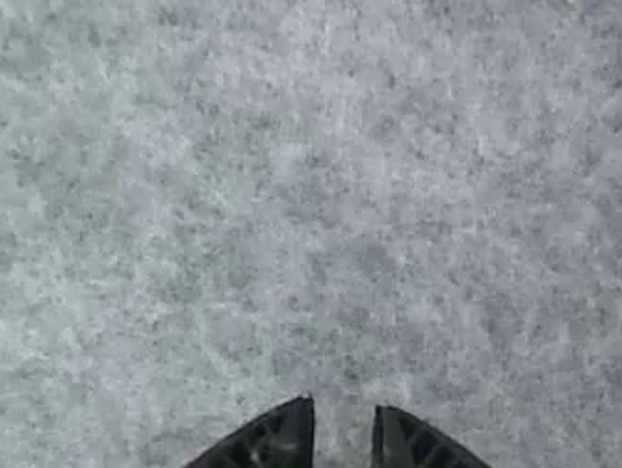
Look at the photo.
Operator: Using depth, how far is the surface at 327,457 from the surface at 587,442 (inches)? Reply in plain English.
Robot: Approximately 1.8 inches.
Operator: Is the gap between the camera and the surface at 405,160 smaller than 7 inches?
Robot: yes
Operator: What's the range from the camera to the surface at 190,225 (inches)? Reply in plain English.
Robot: It's about 5.6 inches away.
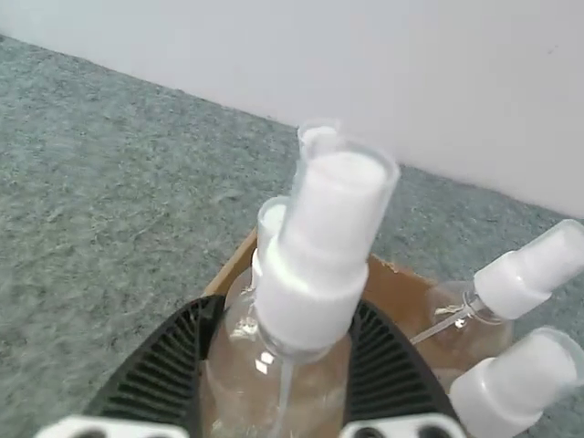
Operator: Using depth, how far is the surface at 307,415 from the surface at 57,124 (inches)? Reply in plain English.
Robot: Approximately 15.9 inches.
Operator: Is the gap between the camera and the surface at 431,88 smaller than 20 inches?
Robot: yes
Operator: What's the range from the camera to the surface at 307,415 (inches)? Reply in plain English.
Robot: It's about 4.8 inches away.
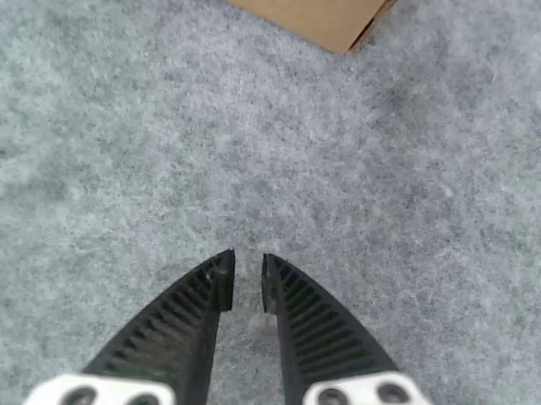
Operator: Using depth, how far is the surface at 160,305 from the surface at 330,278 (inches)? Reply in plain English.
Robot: Approximately 2.6 inches.
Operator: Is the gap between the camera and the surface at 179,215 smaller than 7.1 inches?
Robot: yes
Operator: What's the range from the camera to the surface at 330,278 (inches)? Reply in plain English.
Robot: It's about 5.7 inches away.
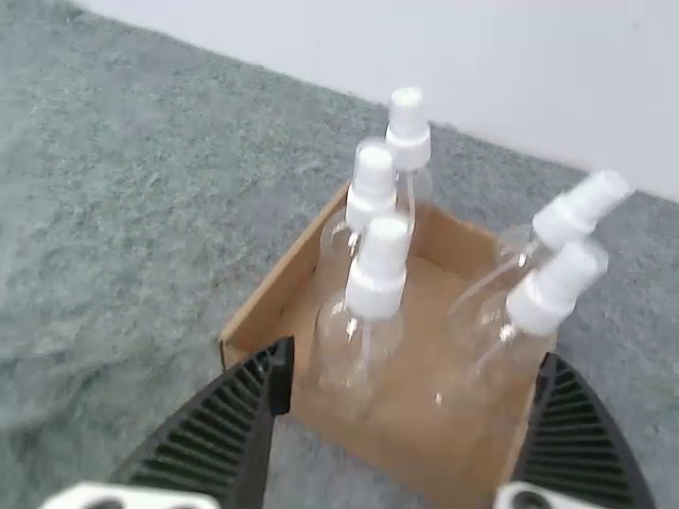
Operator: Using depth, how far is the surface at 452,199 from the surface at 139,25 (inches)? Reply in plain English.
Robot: Approximately 16.4 inches.
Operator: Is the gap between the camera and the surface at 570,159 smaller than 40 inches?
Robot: yes
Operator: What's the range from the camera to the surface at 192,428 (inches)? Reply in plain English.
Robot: It's about 3.6 inches away.
